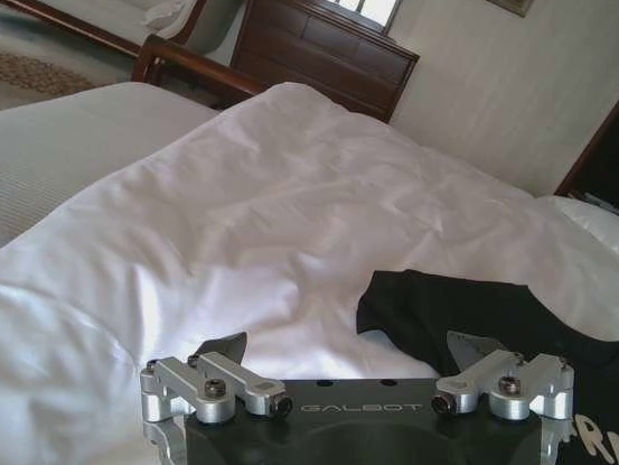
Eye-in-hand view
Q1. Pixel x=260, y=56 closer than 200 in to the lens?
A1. Yes

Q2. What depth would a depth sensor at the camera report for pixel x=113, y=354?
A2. 12.4 in

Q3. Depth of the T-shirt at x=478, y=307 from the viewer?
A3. 21.5 in

